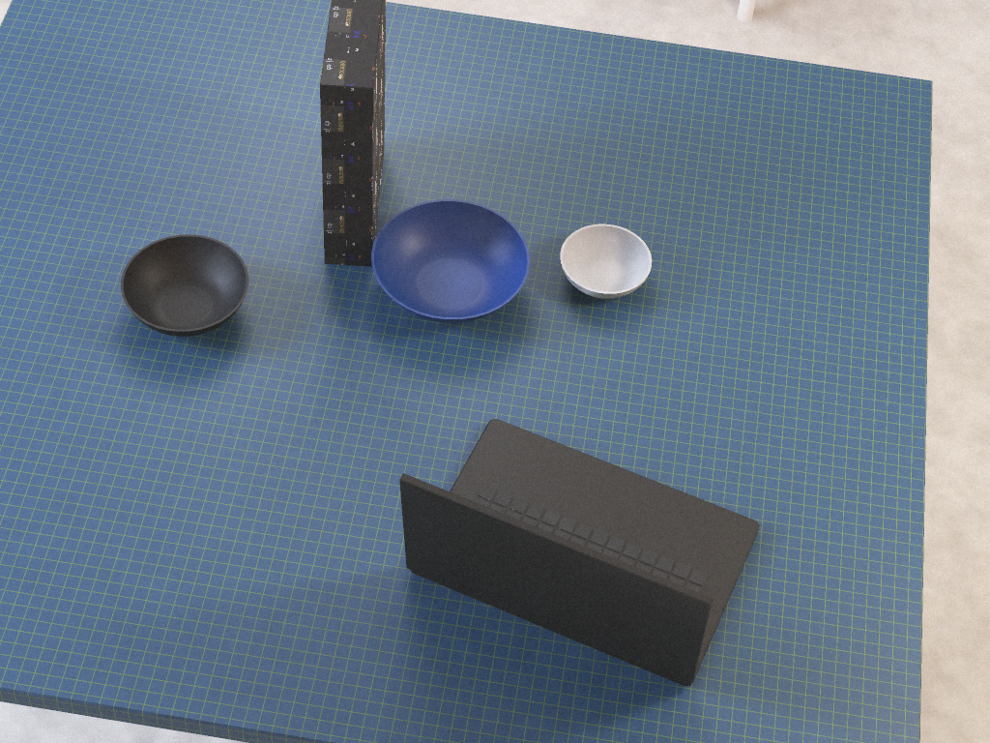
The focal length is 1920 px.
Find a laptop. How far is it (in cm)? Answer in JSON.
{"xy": [569, 571], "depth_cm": 187.7}
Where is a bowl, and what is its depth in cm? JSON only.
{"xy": [605, 260], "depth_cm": 232.9}
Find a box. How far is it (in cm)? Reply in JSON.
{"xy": [352, 129], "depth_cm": 212.4}
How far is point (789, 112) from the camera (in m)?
2.507
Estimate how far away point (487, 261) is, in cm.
231.2
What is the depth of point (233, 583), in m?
2.031
